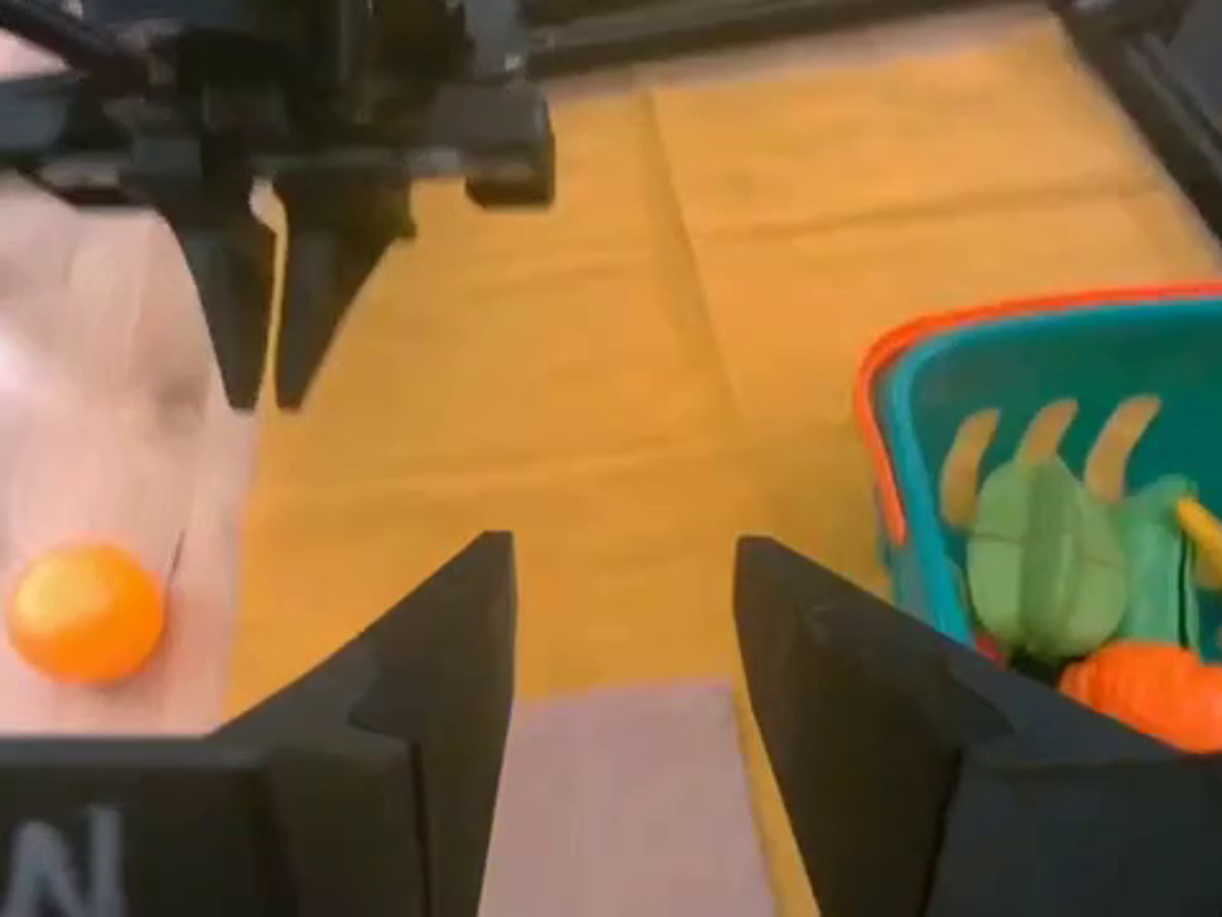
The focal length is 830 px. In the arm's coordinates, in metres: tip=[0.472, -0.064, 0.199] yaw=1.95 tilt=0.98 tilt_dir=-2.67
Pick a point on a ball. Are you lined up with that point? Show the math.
Ball: at (85, 602)
Where the gripper would land if lowered vertically: (656, 861)
Offset right in the picture ≈ -0.201 m
Offset up in the picture ≈ 0.082 m
Picture right, in the arm's axes = (cos(yaw), sin(yaw)) = (cos(1.95), sin(1.95)) = (-0.370, 0.929)
Picture up, in the arm's axes = (-sin(yaw), cos(yaw)) = (-0.929, -0.370)
Move = offset right × picture right + offset up × picture up = -0.201 × (-0.370, 0.929) + 0.082 × (-0.929, -0.370) = (-0.002, -0.217) m
Target = tip + move = (0.472, -0.064) + (-0.002, -0.217) = (0.470, -0.281) m
Length of the move = √((-0.002)² + (-0.217)²) = 0.217 m
Lined up (within 0.02 m)? 0.217 ≥ 0.02, so no
